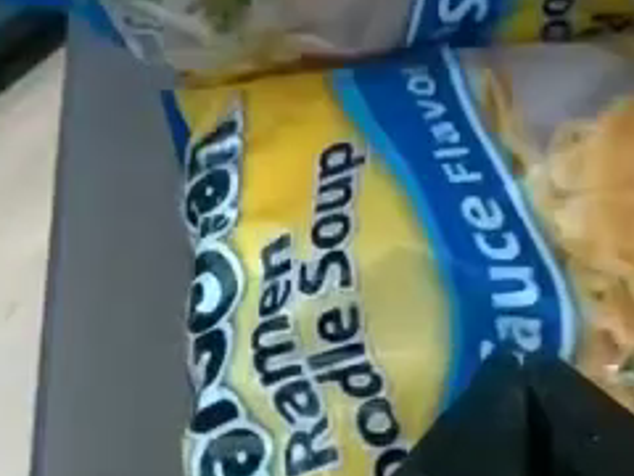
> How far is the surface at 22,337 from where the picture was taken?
I'd estimate 0.221 meters.
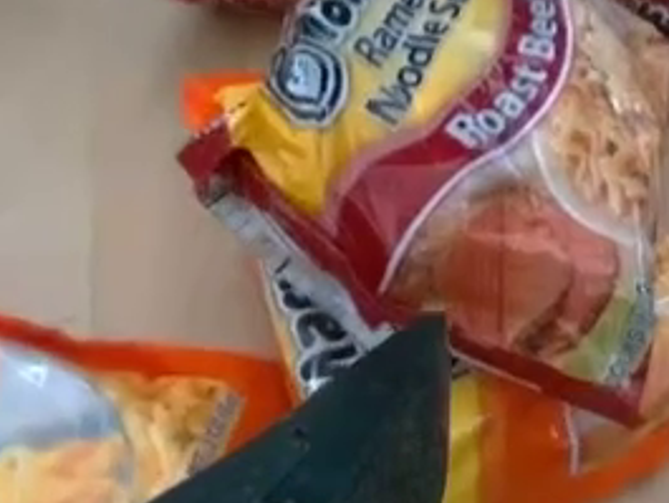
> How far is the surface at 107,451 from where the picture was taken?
I'd estimate 0.173 meters.
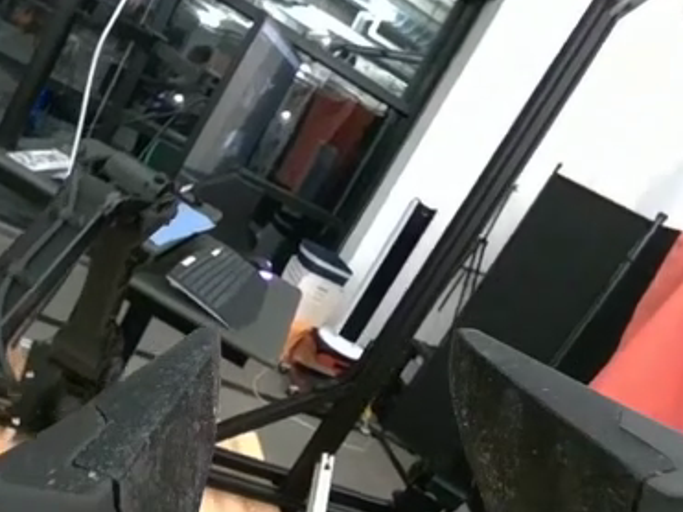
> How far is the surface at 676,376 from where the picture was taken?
I'd estimate 2.496 meters.
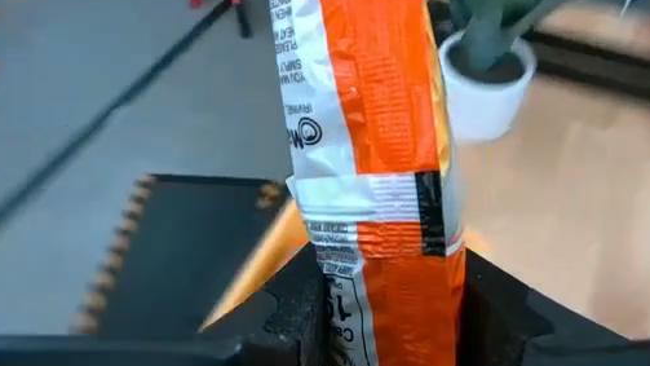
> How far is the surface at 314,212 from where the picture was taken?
I'd estimate 0.081 meters.
